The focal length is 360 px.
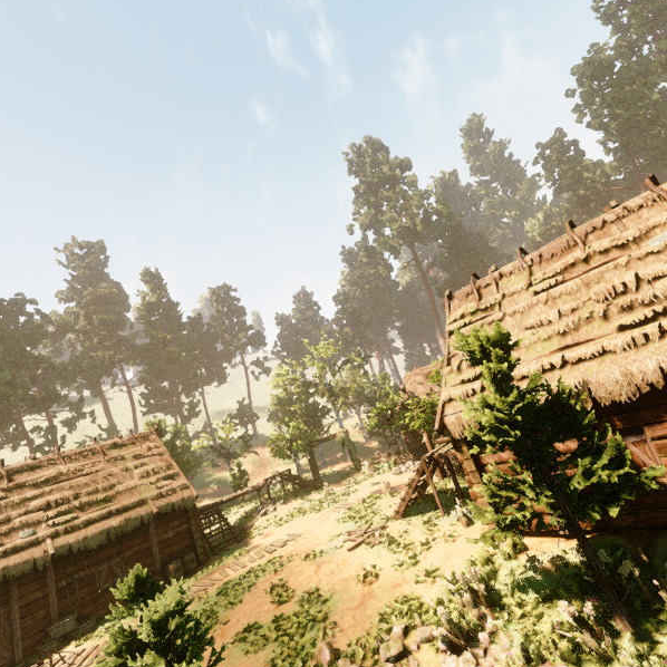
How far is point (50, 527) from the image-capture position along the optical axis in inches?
640

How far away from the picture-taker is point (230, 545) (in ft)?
68.3

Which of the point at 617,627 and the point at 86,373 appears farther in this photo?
the point at 86,373

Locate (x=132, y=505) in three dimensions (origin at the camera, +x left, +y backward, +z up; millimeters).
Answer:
(10000, -18108, -8538)

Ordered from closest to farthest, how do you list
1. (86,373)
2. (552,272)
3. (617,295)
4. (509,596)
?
(509,596) → (617,295) → (552,272) → (86,373)

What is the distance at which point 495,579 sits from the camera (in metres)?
9.17

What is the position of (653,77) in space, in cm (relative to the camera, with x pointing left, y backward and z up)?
(-4518, -4898, 3623)

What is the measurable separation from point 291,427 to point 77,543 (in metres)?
16.2

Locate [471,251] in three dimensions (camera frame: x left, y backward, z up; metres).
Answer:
(-24.04, -61.51, 14.38)

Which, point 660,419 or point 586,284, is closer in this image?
point 660,419

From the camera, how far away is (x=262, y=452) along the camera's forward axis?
52.4m

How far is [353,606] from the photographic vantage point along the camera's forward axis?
10.6 m

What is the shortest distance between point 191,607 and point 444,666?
10.1m

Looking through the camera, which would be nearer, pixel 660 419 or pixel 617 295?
pixel 660 419

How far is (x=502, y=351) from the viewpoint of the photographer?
24.7 ft

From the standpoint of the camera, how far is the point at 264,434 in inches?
2813

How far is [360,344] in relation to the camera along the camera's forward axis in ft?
219

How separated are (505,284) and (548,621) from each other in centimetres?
976

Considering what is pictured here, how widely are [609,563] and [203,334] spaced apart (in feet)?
212

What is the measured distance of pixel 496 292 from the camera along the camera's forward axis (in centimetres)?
1307

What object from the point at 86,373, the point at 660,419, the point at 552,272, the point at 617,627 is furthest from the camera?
the point at 86,373

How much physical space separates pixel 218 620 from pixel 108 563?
7.97 metres

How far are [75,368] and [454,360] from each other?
52.3m
